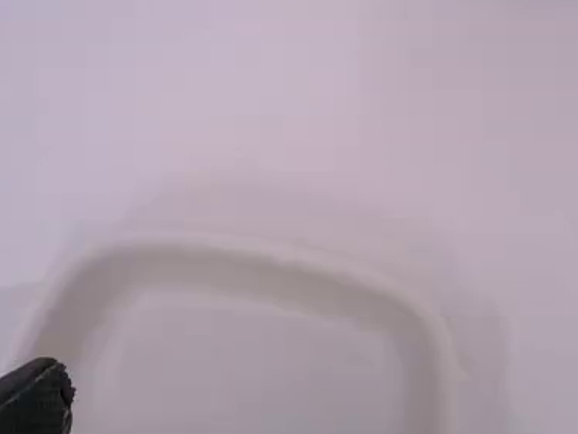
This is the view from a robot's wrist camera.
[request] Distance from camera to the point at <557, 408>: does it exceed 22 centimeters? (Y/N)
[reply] Y
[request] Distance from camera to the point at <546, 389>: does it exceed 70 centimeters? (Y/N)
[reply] N
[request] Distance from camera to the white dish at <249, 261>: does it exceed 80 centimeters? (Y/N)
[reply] N
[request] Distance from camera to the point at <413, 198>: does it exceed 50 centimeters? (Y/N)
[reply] N
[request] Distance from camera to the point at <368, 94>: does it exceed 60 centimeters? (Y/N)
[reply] N
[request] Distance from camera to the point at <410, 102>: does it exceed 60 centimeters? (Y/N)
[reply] N
